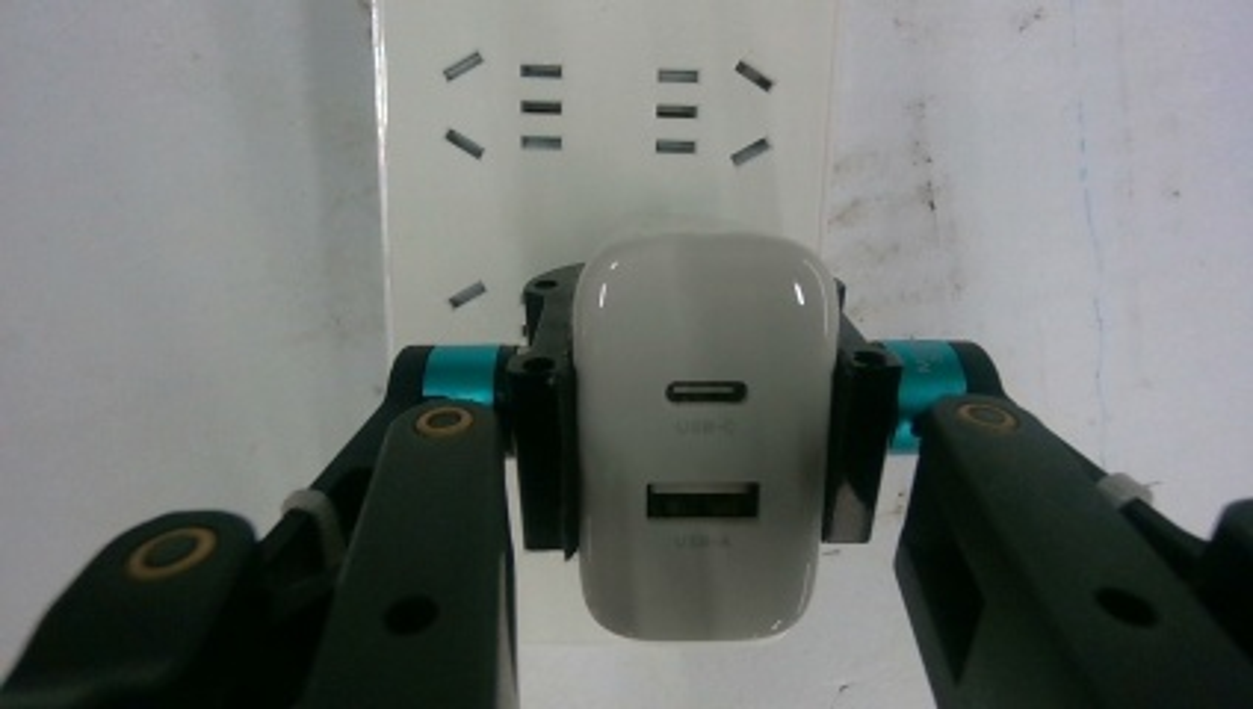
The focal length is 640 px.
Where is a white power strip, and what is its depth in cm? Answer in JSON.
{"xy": [589, 116], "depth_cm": 12.0}
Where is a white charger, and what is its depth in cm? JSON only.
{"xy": [707, 308], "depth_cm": 8.3}
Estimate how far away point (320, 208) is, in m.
0.150
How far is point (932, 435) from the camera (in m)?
0.073
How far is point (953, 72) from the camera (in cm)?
15.0
